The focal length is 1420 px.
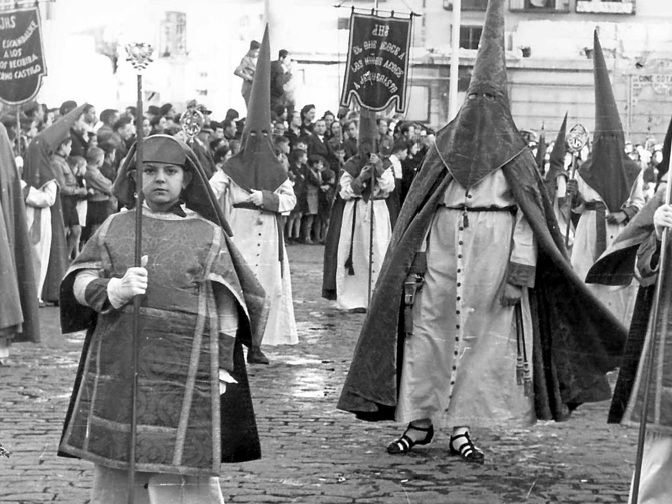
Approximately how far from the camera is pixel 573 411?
9166 mm

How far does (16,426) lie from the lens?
8593mm

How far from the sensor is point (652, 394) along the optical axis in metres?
5.89

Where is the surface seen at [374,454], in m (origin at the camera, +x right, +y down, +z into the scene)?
(0.22, 1.14, 7.99)

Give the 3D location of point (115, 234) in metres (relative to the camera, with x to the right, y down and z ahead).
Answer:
(-0.87, -0.07, 5.62)

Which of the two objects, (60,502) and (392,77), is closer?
(60,502)

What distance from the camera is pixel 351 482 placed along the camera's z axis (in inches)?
286

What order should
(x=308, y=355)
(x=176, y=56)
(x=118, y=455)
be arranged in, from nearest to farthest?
(x=118, y=455), (x=308, y=355), (x=176, y=56)

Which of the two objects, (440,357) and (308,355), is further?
(308,355)

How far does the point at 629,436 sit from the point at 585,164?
16.4ft

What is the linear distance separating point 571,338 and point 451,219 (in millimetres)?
909

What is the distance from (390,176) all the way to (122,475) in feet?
30.1

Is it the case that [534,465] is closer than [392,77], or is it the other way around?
[534,465]

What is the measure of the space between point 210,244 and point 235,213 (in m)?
6.49

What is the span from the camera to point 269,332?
40.4 feet

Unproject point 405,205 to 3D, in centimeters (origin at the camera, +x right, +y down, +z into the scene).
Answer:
(39, -26, 788)

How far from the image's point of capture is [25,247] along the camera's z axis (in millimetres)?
10708

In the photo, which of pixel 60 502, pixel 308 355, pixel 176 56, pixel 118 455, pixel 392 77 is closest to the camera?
pixel 118 455

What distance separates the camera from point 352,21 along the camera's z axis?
48.4ft

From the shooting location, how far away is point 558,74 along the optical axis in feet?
80.3

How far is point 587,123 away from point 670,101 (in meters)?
1.96

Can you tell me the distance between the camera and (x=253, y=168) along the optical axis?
1186 centimetres

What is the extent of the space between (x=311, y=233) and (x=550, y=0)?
26.8 feet
